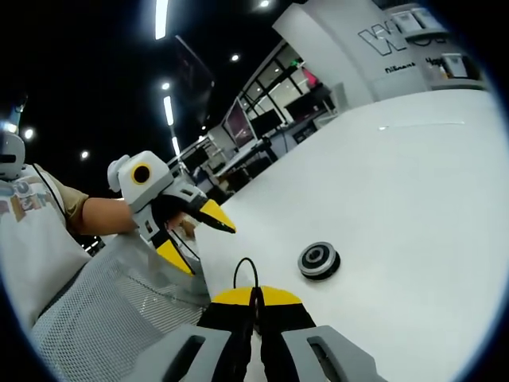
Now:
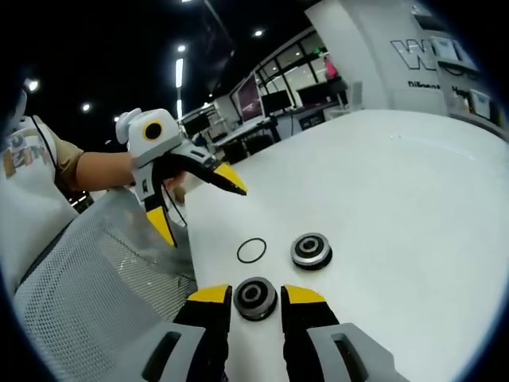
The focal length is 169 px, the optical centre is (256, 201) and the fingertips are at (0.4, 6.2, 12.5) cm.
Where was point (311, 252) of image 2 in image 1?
[318, 261]
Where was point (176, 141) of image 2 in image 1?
[166, 181]
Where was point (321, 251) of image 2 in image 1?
[327, 258]
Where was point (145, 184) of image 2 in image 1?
[148, 225]
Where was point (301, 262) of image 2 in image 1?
[310, 272]
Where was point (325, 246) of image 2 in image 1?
[331, 252]
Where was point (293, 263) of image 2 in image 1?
[302, 275]
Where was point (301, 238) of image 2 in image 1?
[307, 249]
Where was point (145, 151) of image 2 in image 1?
[138, 196]
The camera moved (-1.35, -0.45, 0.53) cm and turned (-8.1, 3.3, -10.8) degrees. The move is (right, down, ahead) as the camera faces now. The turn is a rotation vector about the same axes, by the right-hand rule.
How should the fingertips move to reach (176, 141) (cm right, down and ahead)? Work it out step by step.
Match in image 1: (166, 181)
Lens distortion: too large to triangulate
Depth ≈ 20.2 cm
Right of the camera ≈ -11.1 cm
Down from the camera ≈ -8.3 cm
From the fingertips = (right, down, depth) - fingertips = (-11.1, -8.3, 20.2) - (0.4, 6.2, 12.5) = (-11.5, -14.5, 7.7) cm
Between the fingers? no
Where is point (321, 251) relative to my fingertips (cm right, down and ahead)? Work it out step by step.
Match in image 1: (327, 258)
Lens distortion: small
Corrected for the turn = (327, 258) rotated by (8.1, -3.3, 10.8) degrees = (304, 242)
Disparity in x = 304 - 321 = -17 px
Pixels from centre = 304 - 256 = 48 px
Depth = (focal length · move right - pixels from centre · move ahead) / disparity = (169 · (-1.35) - 48 · 0.53) / (-17) = (-228.15 - 25.44) / (-17) = -253.59 / (-17) = 14.9 cm
Right of the camera ≈ 6.3 cm
Down from the camera ≈ 4.8 cm
From the fingertips = (right, down, depth) - fingertips = (6.3, 4.8, 14.9) - (0.4, 6.2, 12.5) = (5.9, -1.4, 2.4) cm
Between the fingers? no
